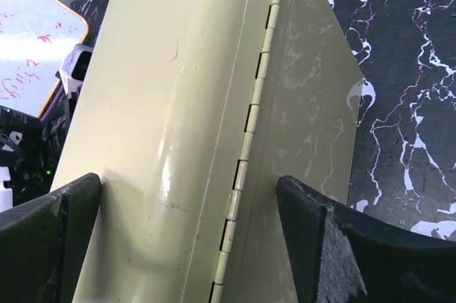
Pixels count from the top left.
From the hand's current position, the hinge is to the right.
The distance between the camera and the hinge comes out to 0.146m.
